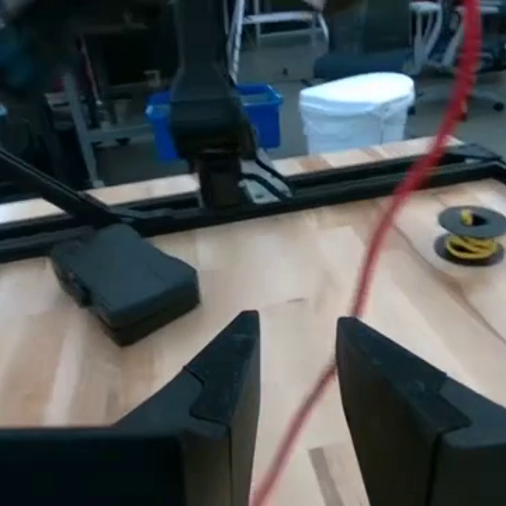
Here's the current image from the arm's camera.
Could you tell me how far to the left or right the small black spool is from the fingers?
0.218 metres to the right
